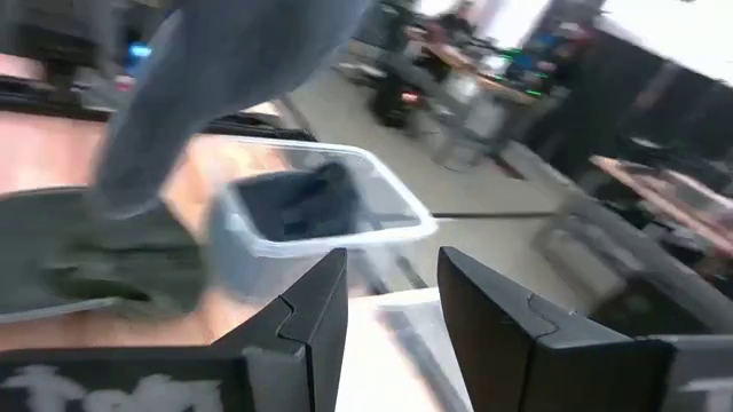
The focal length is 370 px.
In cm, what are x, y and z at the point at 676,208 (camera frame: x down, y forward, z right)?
(2.8, 235.4, 199.4)

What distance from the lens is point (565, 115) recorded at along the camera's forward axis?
4.546 meters

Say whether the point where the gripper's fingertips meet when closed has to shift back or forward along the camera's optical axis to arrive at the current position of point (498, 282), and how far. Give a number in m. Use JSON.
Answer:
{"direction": "back", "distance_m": 0.027}

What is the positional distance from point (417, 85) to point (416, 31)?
0.575 m

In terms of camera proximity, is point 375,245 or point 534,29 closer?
point 375,245

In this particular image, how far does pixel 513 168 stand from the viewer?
455.5 cm

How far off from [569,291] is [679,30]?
3.124 m

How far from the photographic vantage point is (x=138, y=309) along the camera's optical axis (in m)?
0.331

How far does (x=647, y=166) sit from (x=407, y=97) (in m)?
2.041

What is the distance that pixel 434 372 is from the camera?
1.547ft

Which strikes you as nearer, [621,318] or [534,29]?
[621,318]

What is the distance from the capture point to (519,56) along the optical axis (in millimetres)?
3573

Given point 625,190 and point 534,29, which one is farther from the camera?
point 534,29

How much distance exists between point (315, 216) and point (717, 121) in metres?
4.648

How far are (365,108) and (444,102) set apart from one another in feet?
2.857

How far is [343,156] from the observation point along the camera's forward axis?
0.547 m

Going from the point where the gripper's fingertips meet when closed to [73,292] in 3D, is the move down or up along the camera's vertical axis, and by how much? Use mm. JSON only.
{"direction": "down", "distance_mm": 61}

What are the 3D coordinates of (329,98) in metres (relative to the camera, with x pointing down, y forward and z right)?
(-1.056, 3.727, -0.354)

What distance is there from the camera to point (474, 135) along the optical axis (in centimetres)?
380.3

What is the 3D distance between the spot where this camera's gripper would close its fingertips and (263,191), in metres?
0.350

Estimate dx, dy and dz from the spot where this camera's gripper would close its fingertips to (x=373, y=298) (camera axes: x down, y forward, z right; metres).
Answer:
(0.116, 0.425, 0.003)

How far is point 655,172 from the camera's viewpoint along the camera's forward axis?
8.856 feet

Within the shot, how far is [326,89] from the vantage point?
390.8 centimetres

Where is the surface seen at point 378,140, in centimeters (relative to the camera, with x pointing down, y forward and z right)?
(-59.2, 343.2, 12.7)

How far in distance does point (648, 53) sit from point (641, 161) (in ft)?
6.180

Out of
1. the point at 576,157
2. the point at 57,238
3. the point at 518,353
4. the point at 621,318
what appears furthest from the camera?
the point at 576,157

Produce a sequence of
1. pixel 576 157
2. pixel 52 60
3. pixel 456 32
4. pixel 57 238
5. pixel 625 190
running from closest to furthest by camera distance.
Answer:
pixel 57 238 → pixel 52 60 → pixel 625 190 → pixel 456 32 → pixel 576 157
